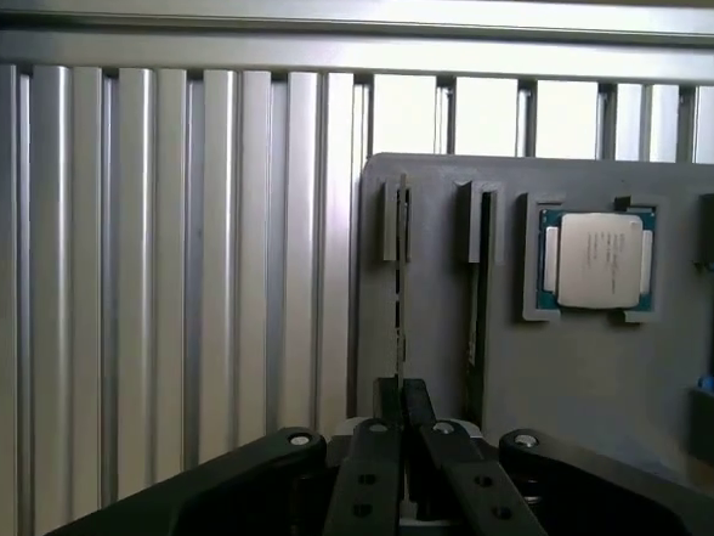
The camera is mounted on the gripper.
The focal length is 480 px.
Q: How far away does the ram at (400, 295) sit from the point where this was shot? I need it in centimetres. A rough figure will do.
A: 22 centimetres
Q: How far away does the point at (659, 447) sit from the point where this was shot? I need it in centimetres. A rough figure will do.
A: 23 centimetres
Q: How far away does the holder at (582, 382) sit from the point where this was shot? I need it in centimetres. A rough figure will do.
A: 23 centimetres
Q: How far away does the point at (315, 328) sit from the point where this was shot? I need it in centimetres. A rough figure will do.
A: 23 centimetres
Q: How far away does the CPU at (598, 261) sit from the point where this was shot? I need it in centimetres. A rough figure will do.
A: 21 centimetres
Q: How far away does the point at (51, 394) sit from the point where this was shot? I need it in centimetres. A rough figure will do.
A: 23 centimetres
